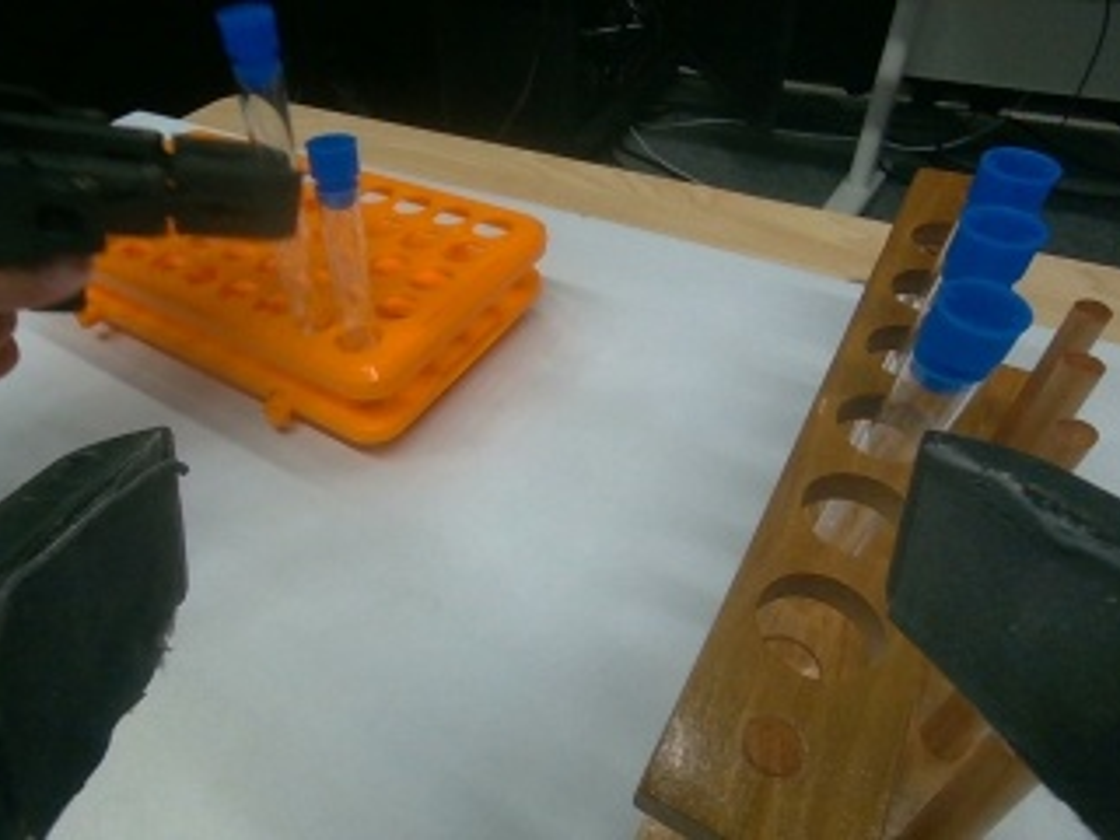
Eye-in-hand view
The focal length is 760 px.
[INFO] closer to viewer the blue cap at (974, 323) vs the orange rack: the blue cap
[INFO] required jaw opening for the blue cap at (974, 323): 1.5 cm
